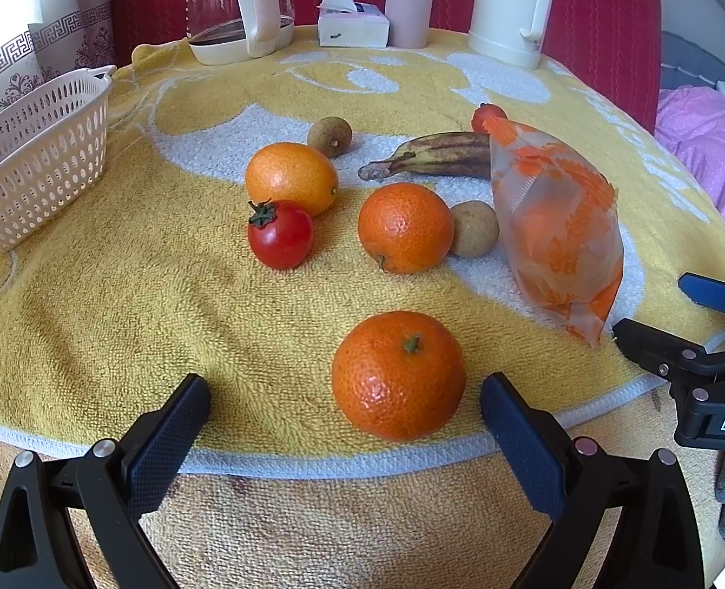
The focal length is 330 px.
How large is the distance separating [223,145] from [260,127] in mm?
33

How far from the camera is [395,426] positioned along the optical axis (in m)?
0.086

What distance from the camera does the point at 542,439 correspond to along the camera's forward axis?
0.230 feet

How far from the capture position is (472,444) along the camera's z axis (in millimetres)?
102

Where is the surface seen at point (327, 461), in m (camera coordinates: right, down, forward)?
(-0.011, 0.054, 0.097)

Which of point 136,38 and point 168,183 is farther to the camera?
point 136,38

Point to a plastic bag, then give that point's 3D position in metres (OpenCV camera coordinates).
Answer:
(557, 233), at (0.063, -0.019, 0.093)

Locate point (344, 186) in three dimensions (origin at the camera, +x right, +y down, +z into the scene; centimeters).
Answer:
(-1.0, -5.9, 17.7)

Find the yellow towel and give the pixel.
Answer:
(103, 308)

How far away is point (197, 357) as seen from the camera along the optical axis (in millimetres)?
112

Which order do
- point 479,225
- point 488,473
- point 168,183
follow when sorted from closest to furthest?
point 488,473, point 479,225, point 168,183

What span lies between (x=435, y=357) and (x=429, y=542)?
0.209 ft

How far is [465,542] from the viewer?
84 millimetres

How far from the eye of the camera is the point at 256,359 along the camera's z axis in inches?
4.50

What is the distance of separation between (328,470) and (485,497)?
0.180ft

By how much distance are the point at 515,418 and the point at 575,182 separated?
0.073 metres

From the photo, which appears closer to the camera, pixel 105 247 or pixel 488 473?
pixel 488 473

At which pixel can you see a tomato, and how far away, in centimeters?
(279, 233), 12.5 centimeters

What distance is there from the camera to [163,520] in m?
0.080

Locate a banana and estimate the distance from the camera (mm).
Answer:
[433,157], 171 mm

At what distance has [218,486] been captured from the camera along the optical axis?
9.1cm

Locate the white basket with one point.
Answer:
[21,168]
